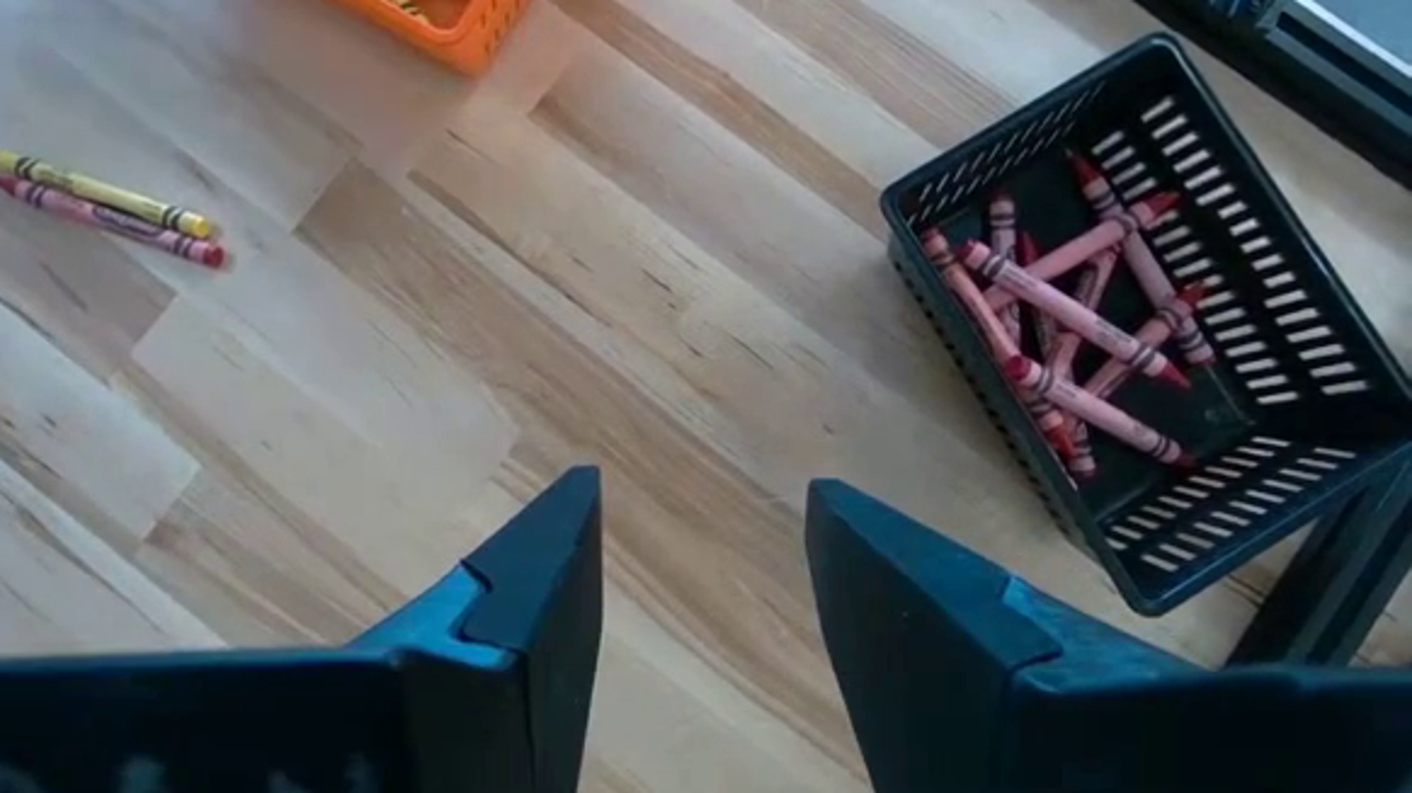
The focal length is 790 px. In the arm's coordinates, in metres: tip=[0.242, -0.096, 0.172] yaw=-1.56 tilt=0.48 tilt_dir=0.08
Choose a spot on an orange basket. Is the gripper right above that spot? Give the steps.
Orange basket: pixel (471, 8)
Spot straight below the gripper: (696, 482)
Error right in the image: about -0.073 m
Error up in the image: about 0.155 m
Image right, in the arm's axes = (cos(yaw), sin(yaw)) = (cos(-1.56), sin(-1.56)) = (0.011, -1.000)
Image up, in the arm's axes = (-sin(yaw), cos(yaw)) = (1.000, 0.011)
Move = error right * image right + error up * image up = -0.073 * (0.011, -1.000) + 0.155 * (1.000, 0.011) = (0.154, 0.075) m
New position = tip + move = (0.242, -0.096) + (0.154, 0.075) = (0.396, -0.021) m
Distance to move = sqrt(0.154^2 + 0.075^2) = 0.171 m
Lined up (within 0.02 m)? 0.171 >= 0.02, so no
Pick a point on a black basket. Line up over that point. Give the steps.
Black basket: pixel (1291, 423)
Spot straight below the gripper: (696, 482)
Error right in the image: about 0.211 m
Error up in the image: about 0.021 m
Image right, in the arm's axes = (cos(yaw), sin(yaw)) = (cos(-1.56), sin(-1.56)) = (0.011, -1.000)
Image up, in the arm's axes = (-sin(yaw), cos(yaw)) = (1.000, 0.011)
Move = error right * image right + error up * image up = 0.211 * (0.011, -1.000) + 0.021 * (1.000, 0.011) = (0.023, -0.211) m
New position = tip + move = (0.242, -0.096) + (0.023, -0.211) = (0.265, -0.307) m
Distance to move = sqrt(0.023^2 + (-0.211)^2) = 0.212 m
Lined up before the move (within 0.02 m)? 0.212 >= 0.02, so no
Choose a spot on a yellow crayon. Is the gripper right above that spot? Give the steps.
Yellow crayon: pixel (8, 163)
Spot straight below the gripper: (696, 482)
Error right in the image: about -0.263 m
Error up in the image: about 0.121 m
Image right, in the arm's axes = (cos(yaw), sin(yaw)) = (cos(-1.56), sin(-1.56)) = (0.011, -1.000)
Image up, in the arm's axes = (-sin(yaw), cos(yaw)) = (1.000, 0.011)
Move = error right * image right + error up * image up = -0.263 * (0.011, -1.000) + 0.121 * (1.000, 0.011) = (0.118, 0.264) m
New position = tip + move = (0.242, -0.096) + (0.118, 0.264) = (0.360, 0.168) m
Distance to move = sqrt(0.118^2 + 0.264^2) = 0.289 m
Lined up (within 0.02 m)? 0.289 >= 0.02, so no
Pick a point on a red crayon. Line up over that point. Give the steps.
Red crayon: pixel (1097, 331)
Spot straight below the gripper: (696, 482)
Error right in the image: about 0.139 m
Error up in the image: about 0.052 m
Image right, in the arm's axes = (cos(yaw), sin(yaw)) = (cos(-1.56), sin(-1.56)) = (0.011, -1.000)
Image up, in the arm's axes = (-sin(yaw), cos(yaw)) = (1.000, 0.011)
Move = error right * image right + error up * image up = 0.139 * (0.011, -1.000) + 0.052 * (1.000, 0.011) = (0.054, -0.138) m
New position = tip + move = (0.242, -0.096) + (0.054, -0.138) = (0.296, -0.234) m
Distance to move = sqrt(0.054^2 + (-0.138)^2) = 0.148 m
Lined up before the move (within 0.02 m)? 0.148 >= 0.02, so no
